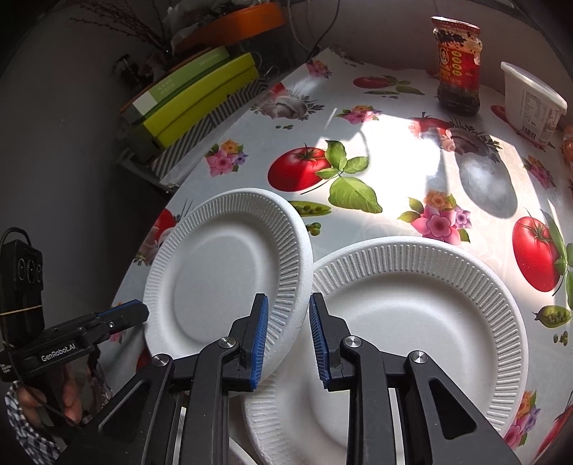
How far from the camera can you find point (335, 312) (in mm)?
129

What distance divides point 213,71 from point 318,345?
468mm

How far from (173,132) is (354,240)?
0.360 metres

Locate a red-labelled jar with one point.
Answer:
(458, 68)

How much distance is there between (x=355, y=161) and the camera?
194 mm

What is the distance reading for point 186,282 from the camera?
18.2cm

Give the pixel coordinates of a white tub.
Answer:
(533,104)

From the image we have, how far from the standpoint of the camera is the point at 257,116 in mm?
273

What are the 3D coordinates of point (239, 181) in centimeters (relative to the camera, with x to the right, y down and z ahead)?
(-5.3, -7.0, 23.8)

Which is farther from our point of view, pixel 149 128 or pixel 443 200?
pixel 149 128

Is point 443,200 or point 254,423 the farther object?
point 443,200

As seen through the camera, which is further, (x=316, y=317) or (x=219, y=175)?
(x=219, y=175)

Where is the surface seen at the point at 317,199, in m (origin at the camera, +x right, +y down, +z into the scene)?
(0.027, -0.037, 0.186)

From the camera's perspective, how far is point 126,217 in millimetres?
809

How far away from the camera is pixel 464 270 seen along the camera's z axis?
0.100 m

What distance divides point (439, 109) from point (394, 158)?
0.141 metres

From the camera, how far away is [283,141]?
0.826 ft

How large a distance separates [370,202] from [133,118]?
18.42 inches

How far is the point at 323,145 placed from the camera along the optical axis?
222 mm
